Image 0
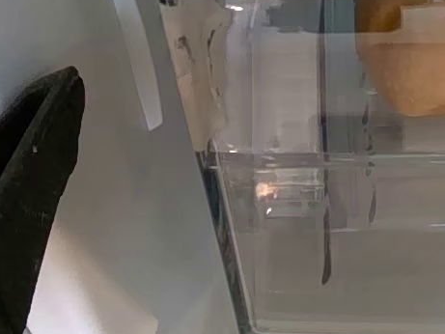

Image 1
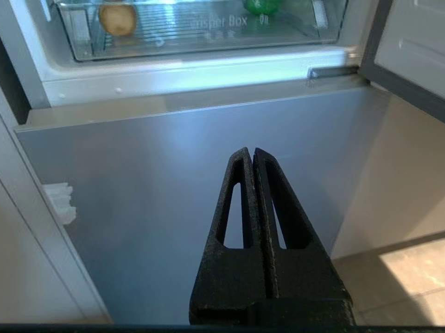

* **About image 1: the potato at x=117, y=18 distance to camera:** 497 mm
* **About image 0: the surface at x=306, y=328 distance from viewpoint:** 188 mm
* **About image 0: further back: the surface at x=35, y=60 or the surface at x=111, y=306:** the surface at x=111, y=306
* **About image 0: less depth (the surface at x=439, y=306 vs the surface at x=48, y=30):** the surface at x=48, y=30
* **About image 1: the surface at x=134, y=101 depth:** 472 mm
